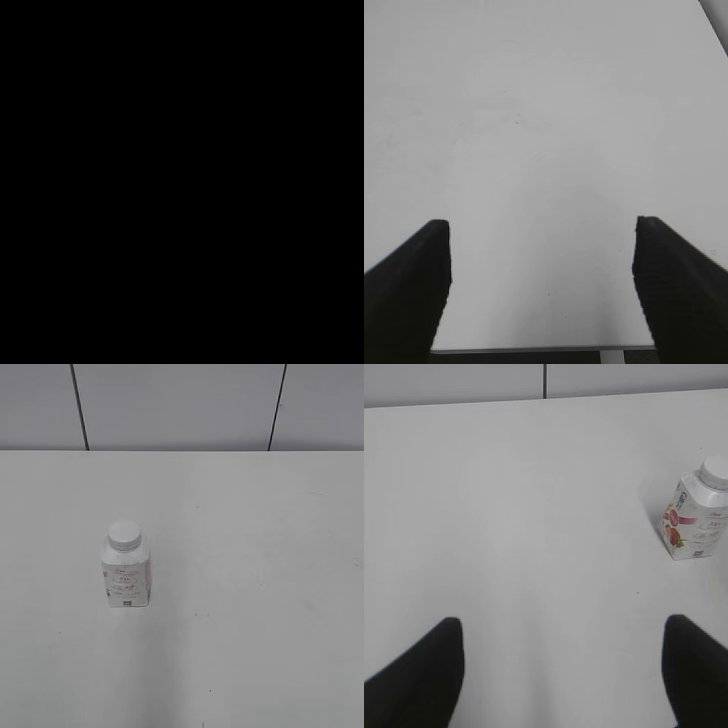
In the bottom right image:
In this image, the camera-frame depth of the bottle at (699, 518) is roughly 272 mm.
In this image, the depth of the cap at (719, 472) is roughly 259 mm.
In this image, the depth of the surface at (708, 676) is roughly 85 mm.
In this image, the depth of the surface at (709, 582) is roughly 300 mm.
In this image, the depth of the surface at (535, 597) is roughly 293 mm.
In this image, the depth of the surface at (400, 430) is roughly 448 mm.
